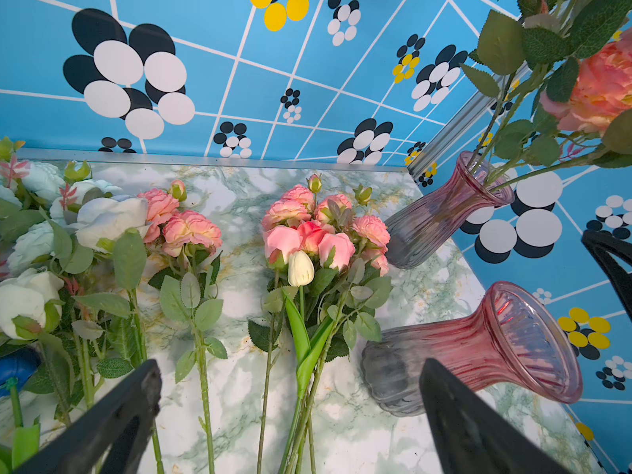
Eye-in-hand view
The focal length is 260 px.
side shift to align with the smaller pink stem at x=181, y=226: Left by 133 millimetres.
end effector tip to the small blue flower at x=11, y=369 distance: 290 millimetres.
